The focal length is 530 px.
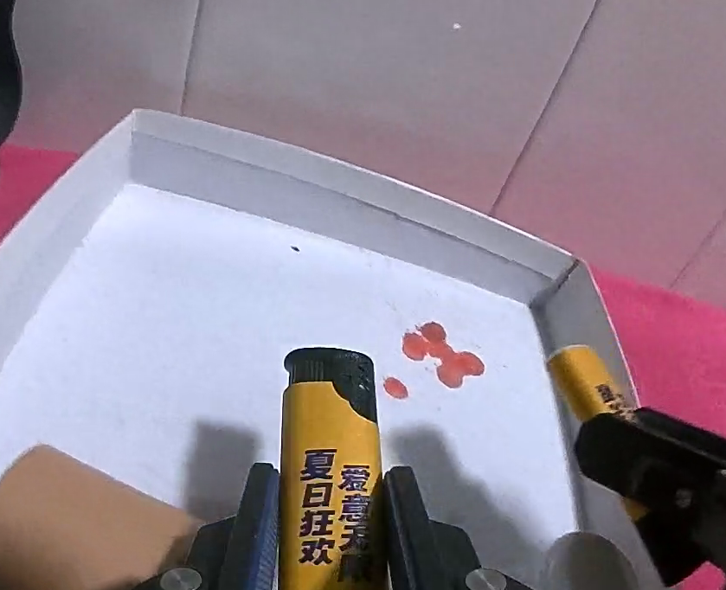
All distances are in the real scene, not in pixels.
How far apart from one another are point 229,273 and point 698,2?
30.8 cm

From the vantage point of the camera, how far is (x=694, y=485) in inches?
3.90

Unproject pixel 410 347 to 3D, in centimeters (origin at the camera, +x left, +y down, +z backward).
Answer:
(-2.1, 2.3, -23.5)

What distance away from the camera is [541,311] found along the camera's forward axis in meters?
0.291

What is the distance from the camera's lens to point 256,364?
199mm

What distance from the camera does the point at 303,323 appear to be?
0.223 meters

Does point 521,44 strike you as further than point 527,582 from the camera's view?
Yes

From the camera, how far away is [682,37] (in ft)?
0.823

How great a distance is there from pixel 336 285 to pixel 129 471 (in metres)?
0.130

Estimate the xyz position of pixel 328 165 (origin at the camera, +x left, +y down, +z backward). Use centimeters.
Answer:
(1.6, -6.3, -25.4)

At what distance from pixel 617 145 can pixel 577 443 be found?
0.237 m

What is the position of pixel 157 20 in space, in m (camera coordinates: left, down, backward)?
(0.096, -0.137, -0.222)

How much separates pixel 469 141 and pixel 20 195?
241 mm

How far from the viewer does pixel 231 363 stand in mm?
195

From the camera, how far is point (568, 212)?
1.088ft

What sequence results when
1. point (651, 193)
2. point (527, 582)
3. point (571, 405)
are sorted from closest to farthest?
point (571, 405), point (527, 582), point (651, 193)

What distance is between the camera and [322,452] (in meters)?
0.113

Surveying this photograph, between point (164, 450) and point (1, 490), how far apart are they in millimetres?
73

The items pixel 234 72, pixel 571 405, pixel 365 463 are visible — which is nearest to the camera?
pixel 365 463

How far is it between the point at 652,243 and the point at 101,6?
382 millimetres

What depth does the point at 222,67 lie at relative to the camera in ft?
0.803

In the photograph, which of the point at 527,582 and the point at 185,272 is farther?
the point at 185,272

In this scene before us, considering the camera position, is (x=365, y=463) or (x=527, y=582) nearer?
(x=365, y=463)
